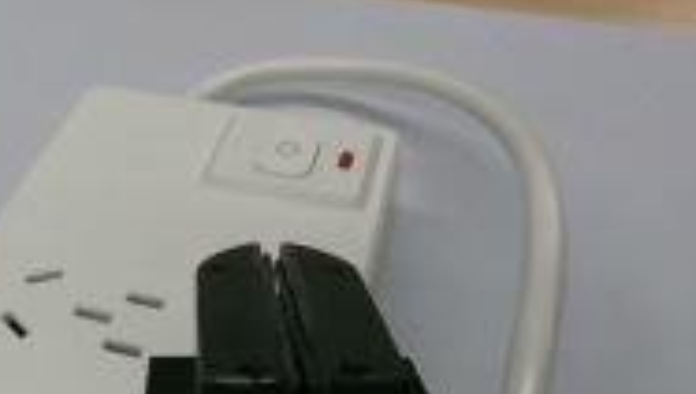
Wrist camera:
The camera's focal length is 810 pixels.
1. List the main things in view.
Power strip, cable, black gripper fingers, pale tabletop
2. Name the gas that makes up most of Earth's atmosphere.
Nitrogen
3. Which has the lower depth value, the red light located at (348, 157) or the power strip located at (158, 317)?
the power strip
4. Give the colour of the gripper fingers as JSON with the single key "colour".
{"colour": "black"}
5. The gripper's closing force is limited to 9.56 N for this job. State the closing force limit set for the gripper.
9.56 N
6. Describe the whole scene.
A white power strip with slotted sockets, a power button and a small red indicator rests on a pale surface. A thick, light-coloured cable curves out from behind it and down the right side. Black gripper fingers reach in from the bottom of the view.
